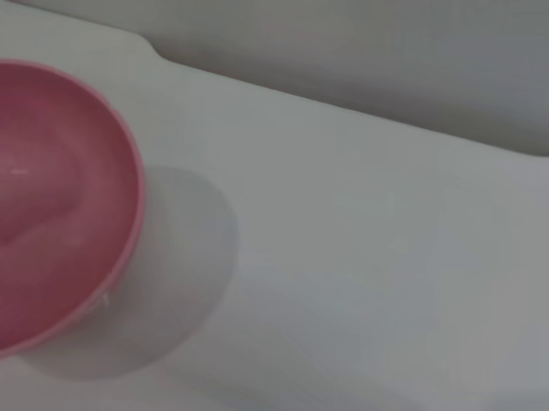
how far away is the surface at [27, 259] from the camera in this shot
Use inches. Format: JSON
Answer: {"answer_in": 13.4}
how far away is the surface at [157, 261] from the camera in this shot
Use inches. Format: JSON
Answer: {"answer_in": 13.4}
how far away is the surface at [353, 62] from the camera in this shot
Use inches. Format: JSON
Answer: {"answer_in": 16.0}
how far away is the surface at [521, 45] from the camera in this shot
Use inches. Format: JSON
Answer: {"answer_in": 13.2}
